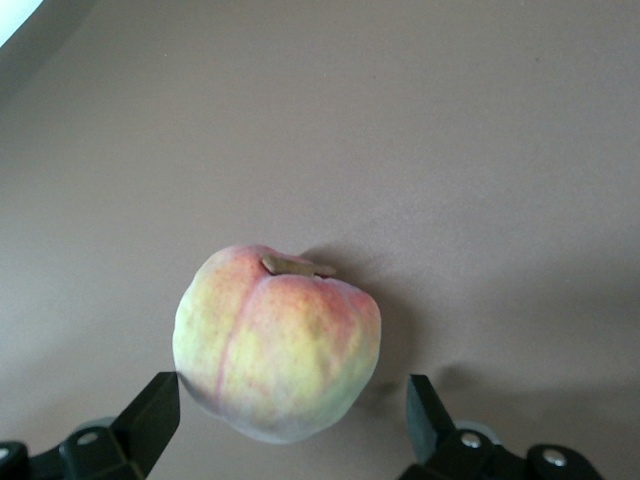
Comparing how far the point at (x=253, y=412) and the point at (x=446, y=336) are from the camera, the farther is the point at (x=446, y=336).
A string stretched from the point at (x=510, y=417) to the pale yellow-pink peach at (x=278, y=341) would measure 99 mm.
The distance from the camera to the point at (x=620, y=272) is 140 mm.
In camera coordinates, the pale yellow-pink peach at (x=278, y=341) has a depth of 124 mm.
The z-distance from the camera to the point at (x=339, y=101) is 197 mm.
